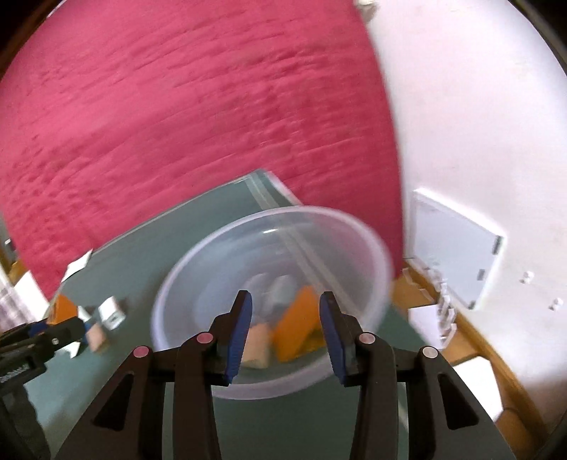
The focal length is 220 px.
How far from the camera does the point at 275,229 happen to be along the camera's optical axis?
28.5 cm

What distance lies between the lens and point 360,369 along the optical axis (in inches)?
2.50

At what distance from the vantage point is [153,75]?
0.39 metres

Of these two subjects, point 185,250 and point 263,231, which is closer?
point 263,231

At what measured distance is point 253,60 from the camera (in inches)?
17.65

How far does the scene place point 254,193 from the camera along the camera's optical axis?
1.474 feet

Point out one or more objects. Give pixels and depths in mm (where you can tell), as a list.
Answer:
- clear plastic bowl (269, 283)
- orange block (298, 326): 144 mm

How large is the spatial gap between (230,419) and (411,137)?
2.764 ft

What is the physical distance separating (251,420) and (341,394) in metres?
0.07

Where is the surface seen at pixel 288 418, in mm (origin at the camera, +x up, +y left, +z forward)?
(-121, -4, 112)

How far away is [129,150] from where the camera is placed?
473mm

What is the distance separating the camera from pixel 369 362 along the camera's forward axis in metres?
0.06

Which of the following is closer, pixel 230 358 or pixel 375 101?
pixel 230 358

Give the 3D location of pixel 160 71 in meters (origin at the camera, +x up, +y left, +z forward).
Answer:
(0.466, 0.341, 0.395)

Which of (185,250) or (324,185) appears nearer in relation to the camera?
(185,250)

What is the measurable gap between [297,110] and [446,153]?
473 mm

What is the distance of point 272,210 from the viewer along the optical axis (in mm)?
286

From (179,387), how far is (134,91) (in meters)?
0.69
